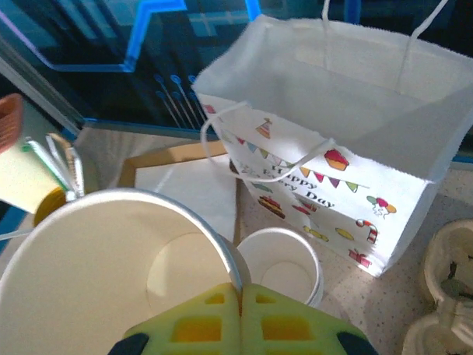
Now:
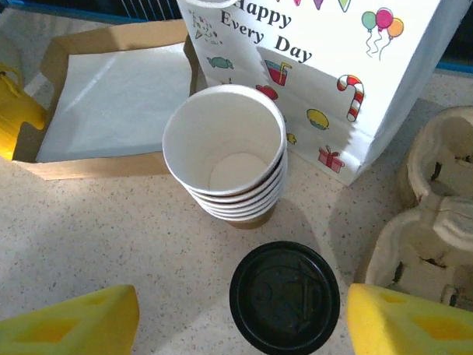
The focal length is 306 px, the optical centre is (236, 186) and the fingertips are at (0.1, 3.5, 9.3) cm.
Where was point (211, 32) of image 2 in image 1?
[254, 174]
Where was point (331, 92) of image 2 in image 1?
[352, 225]
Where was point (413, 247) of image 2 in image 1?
[439, 341]
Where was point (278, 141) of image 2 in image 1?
[315, 267]
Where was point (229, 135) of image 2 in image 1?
[275, 253]
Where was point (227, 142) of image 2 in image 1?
[274, 257]
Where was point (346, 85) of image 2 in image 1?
[363, 224]
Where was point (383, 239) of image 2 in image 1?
[408, 341]
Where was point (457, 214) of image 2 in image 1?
[471, 319]
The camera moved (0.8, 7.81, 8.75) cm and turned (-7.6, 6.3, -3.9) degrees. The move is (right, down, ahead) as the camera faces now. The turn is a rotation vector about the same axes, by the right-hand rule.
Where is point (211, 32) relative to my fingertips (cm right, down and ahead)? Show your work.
Same point in image 1: (254, 174)
Lens distortion: small
With the camera's turn undone = (254, 174) rotated by (7.6, -6.3, 3.9) degrees = (222, 133)
Parallax in y = 133 - 32 = 101 px
Pixels from centre = 133 - 186 = -53 px
Depth = (focal length * move down - pixels from centre * move ahead) / parallax = (306 * 7.81 - (-53) * 8.75) / 101 = (2389.86 - (-463.75)) / 101 = 2853.61 / 101 = 28.3 cm
Right of the camera ≈ -2.4 cm
Down from the camera ≈ -14.5 cm
From the fingertips = (right, down, depth) - fingertips = (-2.4, -14.5, 28.3) - (0.1, 3.5, 9.3) = (-2.5, -18.0, 19.0) cm
Between the fingers? no
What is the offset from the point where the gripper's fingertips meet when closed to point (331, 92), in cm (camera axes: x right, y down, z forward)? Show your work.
Same point in image 1: (352, 225)
Lens distortion: small
With the camera's turn undone = (352, 225) rotated by (7.6, -6.3, 3.9) degrees = (313, 190)
Parallax in y = 190 - 92 = 98 px
Pixels from centre = 190 - 186 = 4 px
Depth = (focal length * move down - pixels from centre * move ahead) / parallax = (306 * 7.81 - 4 * 8.75) / 98 = (2389.86 - 35) / 98 = 2354.86 / 98 = 24.0 cm
Right of the camera = (x - centre x) * depth / focal length = (331 - 236) * 24.0 / 306 = 7.5 cm
Down from the camera = (y - centre y) * depth / focal length = (92 - 186) * 24.0 / 306 = -7.4 cm
From the fingertips = (right, down, depth) - fingertips = (7.5, -7.4, 24.0) - (0.1, 3.5, 9.3) = (7.4, -10.9, 14.7) cm
Between the fingers? no
